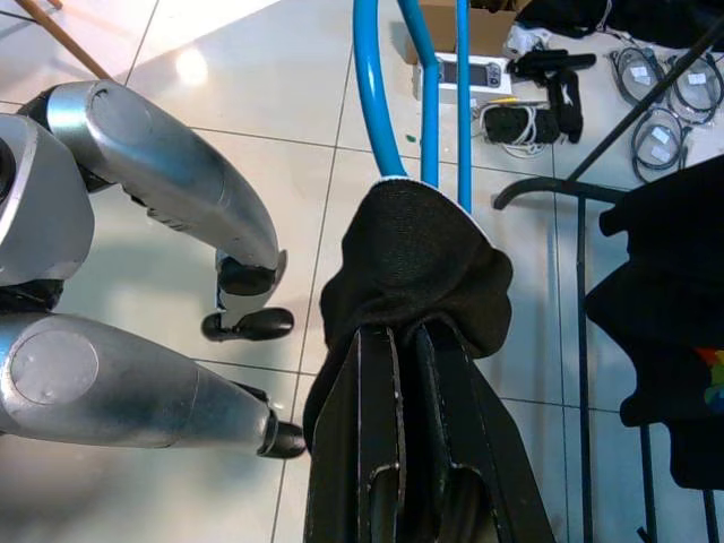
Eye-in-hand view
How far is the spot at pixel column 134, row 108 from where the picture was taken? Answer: about 387mm
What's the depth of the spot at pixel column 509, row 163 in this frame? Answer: about 1123mm
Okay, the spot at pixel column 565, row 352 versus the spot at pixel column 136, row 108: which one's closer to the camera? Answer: the spot at pixel column 136, row 108
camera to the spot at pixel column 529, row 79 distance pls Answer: about 1207mm
